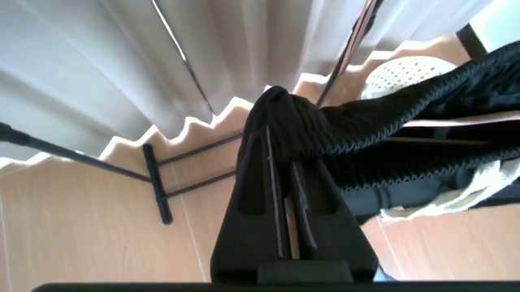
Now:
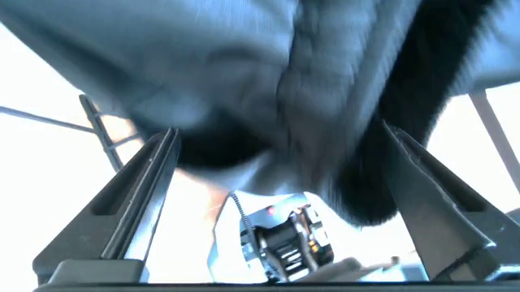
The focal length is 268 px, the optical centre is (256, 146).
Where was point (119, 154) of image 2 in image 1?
[169, 205]
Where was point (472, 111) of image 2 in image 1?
out of view
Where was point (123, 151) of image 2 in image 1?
[173, 202]
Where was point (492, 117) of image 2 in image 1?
out of view
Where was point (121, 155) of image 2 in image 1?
[171, 205]
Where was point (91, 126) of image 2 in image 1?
[148, 174]
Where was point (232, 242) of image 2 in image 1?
out of view
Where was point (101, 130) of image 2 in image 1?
[157, 179]
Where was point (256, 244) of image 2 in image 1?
out of view
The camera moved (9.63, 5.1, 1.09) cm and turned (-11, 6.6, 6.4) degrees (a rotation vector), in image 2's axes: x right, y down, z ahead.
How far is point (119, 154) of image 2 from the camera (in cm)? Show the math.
In image 1: (169, 205)
Lens distortion: small
Corrected for the turn = (169, 205) rotated by (11, -6.6, -6.4) degrees = (141, 165)
Disparity in x = 141 − 119 = 22 px
Pixels from centre = 141 − 256 = -115 px
Depth = (focal length × move right − pixels from centre × move ahead) ÷ disparity = (268 × 9.63 − (-115) × 1.09) ÷ 22 = (2580.84 − (-125.35)) ÷ 22 = 2706.19 ÷ 22 = 123.0 cm
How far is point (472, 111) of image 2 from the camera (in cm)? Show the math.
In image 1: out of view, so can't triangulate
Estimated depth ≈ 135.8 cm
